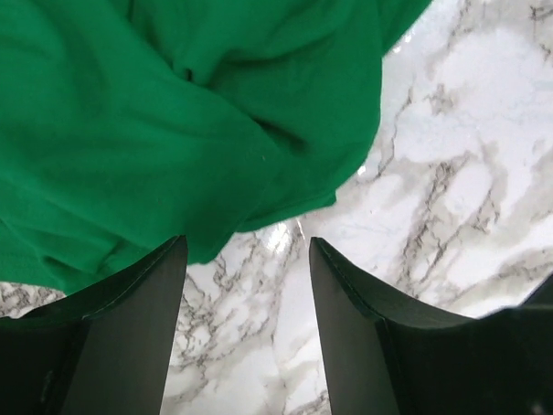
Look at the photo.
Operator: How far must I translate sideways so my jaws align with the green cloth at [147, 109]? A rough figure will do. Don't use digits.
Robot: left: forty-five millimetres
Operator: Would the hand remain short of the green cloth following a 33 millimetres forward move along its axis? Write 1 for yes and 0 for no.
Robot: 1
